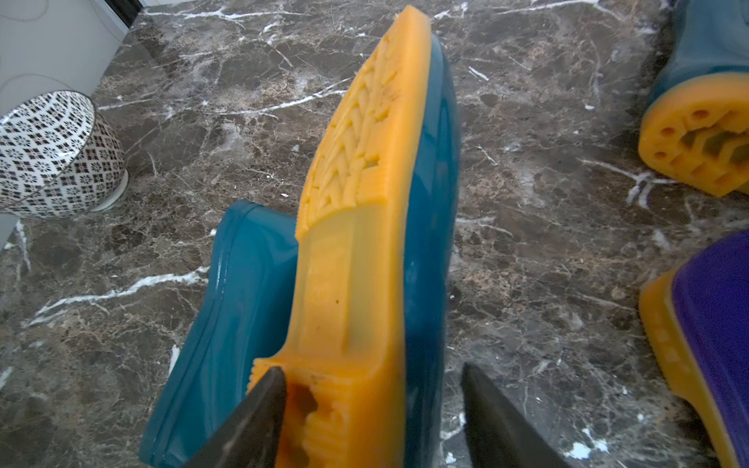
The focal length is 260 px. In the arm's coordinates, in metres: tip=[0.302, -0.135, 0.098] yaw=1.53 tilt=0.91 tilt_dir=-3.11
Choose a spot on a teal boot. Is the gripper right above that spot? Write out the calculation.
Teal boot: pixel (356, 242)
Spot straight below the gripper: (371, 381)
Offset right in the image ≈ -0.002 m
Offset up in the image ≈ 0.039 m
Image right, in the arm's axes = (cos(yaw), sin(yaw)) = (cos(1.53), sin(1.53)) = (0.041, 0.999)
Image up, in the arm's axes = (-sin(yaw), cos(yaw)) = (-0.999, 0.041)
Move = offset right × image right + offset up × image up = -0.002 × (0.041, 0.999) + 0.039 × (-0.999, 0.041) = (-0.039, 0.000) m
Goal = tip + move = (0.302, -0.135) + (-0.039, 0.000) = (0.263, -0.135) m
Length of the move = √((-0.039)² + 0.000²) = 0.039 m
Lined up (within 0.02 m)? 0.039 ≥ 0.02, so no
